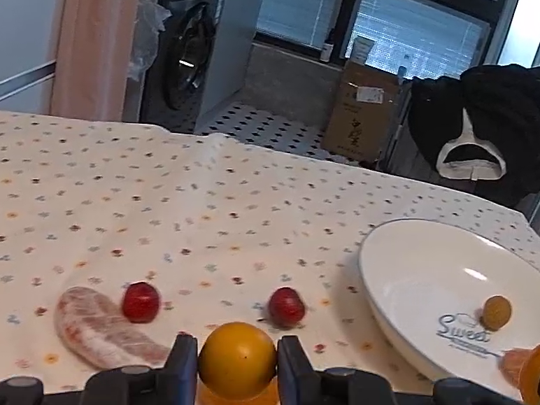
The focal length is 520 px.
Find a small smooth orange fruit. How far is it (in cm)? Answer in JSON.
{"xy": [239, 355], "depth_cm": 13.8}
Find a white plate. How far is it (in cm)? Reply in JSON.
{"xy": [429, 276], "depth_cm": 41.4}
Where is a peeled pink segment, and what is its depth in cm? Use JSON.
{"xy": [91, 327], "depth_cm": 27.4}
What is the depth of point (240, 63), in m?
2.703
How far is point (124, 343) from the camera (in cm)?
27.4
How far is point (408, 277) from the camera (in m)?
0.404
